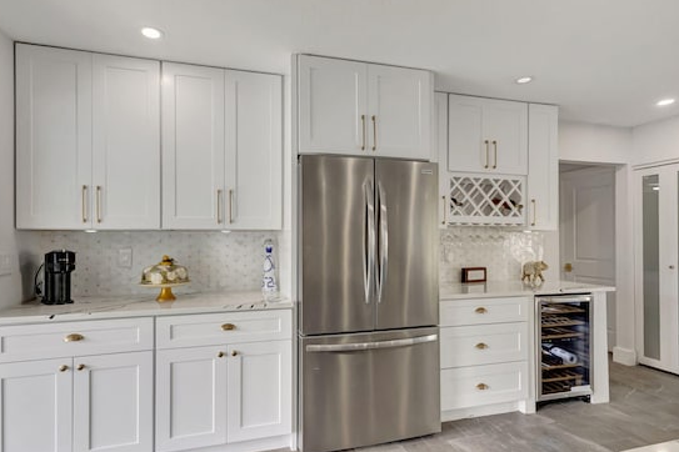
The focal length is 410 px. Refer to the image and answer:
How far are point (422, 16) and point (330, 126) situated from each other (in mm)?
811

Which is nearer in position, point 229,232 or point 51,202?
point 51,202

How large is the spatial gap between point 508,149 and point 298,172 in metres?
1.94

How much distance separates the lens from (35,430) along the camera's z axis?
2.11 metres

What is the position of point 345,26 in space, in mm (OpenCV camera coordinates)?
(33, -1098, 2261)

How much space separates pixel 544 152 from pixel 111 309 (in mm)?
3531

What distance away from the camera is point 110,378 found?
7.37ft

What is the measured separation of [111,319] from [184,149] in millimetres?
1140

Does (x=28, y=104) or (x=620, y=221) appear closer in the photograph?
(x=28, y=104)

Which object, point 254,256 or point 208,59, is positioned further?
point 254,256

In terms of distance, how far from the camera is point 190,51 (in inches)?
99.6

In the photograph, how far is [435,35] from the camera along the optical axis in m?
2.37

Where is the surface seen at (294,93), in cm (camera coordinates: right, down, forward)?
(-28, -83, 254)

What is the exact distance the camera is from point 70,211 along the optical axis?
2466 millimetres

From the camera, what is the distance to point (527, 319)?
3.21m

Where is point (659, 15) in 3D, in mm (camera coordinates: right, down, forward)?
(1660, -1093, 2166)

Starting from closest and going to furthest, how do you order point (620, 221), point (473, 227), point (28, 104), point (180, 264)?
1. point (28, 104)
2. point (180, 264)
3. point (473, 227)
4. point (620, 221)

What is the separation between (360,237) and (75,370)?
177cm

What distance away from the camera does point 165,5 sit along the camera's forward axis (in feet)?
6.65

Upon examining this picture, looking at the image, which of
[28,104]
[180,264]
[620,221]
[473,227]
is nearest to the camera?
[28,104]

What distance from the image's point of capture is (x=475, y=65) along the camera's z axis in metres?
2.79

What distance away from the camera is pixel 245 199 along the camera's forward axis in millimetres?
2800

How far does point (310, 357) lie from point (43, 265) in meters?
1.83
